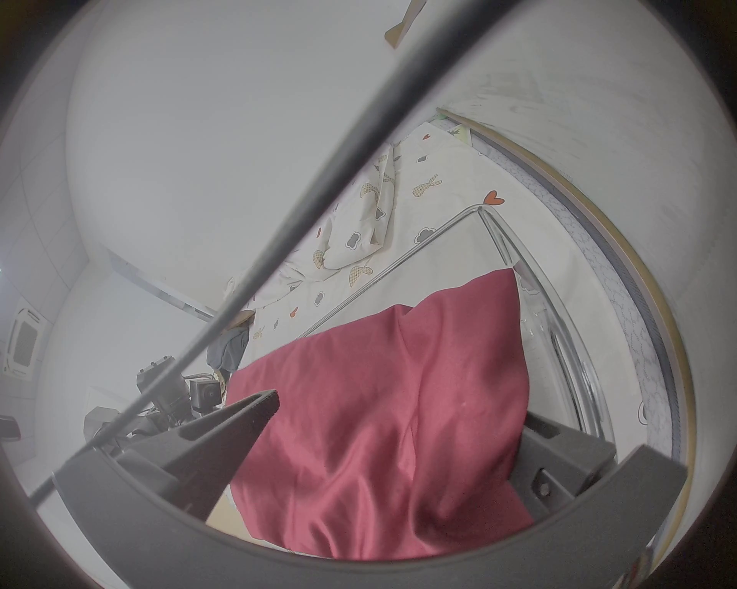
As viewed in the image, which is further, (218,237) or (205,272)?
(205,272)

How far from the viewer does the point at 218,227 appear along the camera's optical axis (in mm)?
1151

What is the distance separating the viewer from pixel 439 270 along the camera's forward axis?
0.31m

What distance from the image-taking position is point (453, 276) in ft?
0.95

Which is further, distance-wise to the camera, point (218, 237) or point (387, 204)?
point (218, 237)

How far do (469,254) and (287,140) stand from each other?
38.55 inches

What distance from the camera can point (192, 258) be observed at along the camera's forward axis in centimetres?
138.7

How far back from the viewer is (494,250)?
0.844ft

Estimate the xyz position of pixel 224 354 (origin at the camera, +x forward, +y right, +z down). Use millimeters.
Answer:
(829, -702, 288)

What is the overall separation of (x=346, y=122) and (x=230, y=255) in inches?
49.74

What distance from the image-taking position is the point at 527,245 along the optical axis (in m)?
0.22

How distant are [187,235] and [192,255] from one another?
0.24 m

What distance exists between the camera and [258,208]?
1.05m

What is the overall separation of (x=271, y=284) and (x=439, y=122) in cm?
98.1

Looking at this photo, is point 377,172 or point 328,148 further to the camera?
point 328,148

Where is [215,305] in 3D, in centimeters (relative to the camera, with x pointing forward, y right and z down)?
(200.4, -179.7, 11.6)

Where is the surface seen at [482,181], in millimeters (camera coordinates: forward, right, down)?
(331, 229, -228)

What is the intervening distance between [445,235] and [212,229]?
1.54 metres

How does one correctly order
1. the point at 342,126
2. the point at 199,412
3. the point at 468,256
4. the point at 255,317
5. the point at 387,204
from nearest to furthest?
the point at 199,412
the point at 468,256
the point at 387,204
the point at 342,126
the point at 255,317

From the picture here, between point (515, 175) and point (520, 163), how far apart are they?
3.8 cm

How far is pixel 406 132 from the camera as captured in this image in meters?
0.75

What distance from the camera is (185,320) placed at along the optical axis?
278.2cm

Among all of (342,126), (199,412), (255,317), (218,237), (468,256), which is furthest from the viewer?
(218,237)
